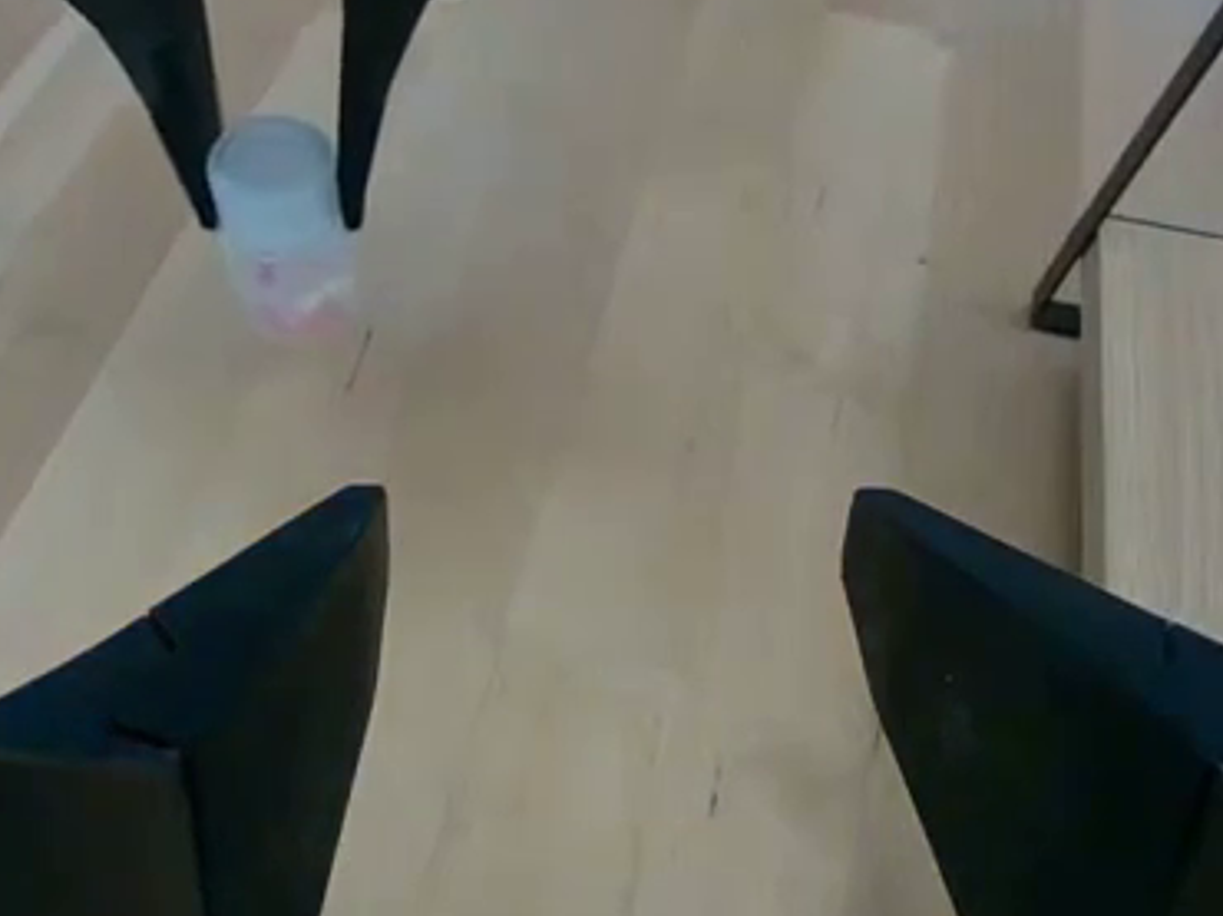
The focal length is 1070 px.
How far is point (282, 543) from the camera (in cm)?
9.3
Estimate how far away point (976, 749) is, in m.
0.082
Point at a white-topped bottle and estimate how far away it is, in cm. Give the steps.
Pixel: (285, 239)
Edge pixels: (219, 239), (338, 213)
Size in pixels = sqrt((338 - 219)^2 + (239 - 213)^2) = 122 px
Physical size ≈ 3.1 cm
Depth = focal length * physical size / size in pixels = 1070 * 3.1 / 122 = 27.2 cm
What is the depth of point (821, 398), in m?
0.319
